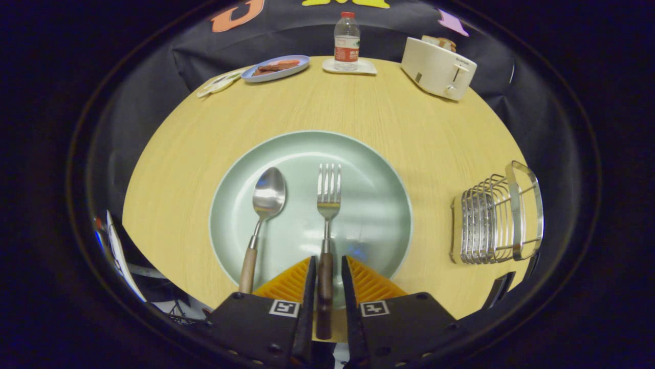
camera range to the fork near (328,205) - 16.2 cm
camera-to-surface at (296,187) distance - 17.3 cm
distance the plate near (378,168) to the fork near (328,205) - 6.7 cm
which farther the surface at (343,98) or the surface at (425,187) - the surface at (343,98)
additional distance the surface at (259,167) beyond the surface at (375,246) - 3.3 cm
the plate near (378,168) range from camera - 16.3 cm
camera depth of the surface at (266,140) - 16.9 cm
